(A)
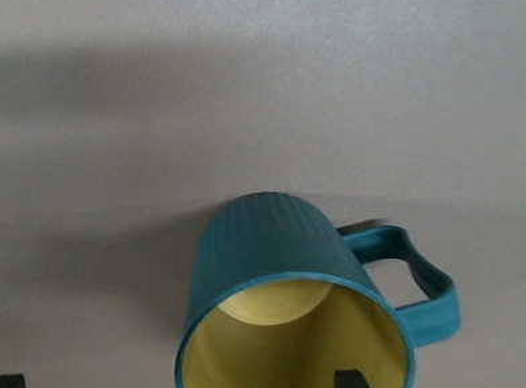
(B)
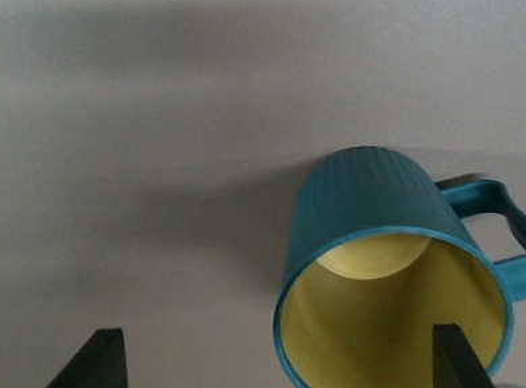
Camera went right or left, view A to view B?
left
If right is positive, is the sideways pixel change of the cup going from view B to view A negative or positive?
negative
